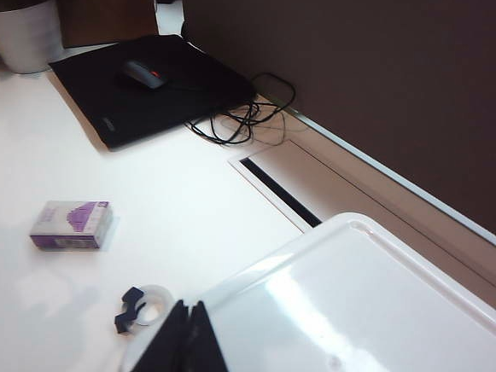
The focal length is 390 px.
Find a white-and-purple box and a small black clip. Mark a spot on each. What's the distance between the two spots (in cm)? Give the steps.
White-and-purple box: pixel (67, 224), depth ≈ 43.5 cm
Small black clip: pixel (125, 320), depth ≈ 35.3 cm
Gap across the image ≈ 11.3 cm
Depth gap = 43.5 - 35.3 = 8.2 cm
Total distance = sqrt(gap across the image^2 + depth gap^2) = sqrt(11.3^2 + 8.2^2) = 14.0 cm
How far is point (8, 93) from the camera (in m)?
0.759
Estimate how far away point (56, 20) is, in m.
0.812
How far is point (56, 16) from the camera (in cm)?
81.1
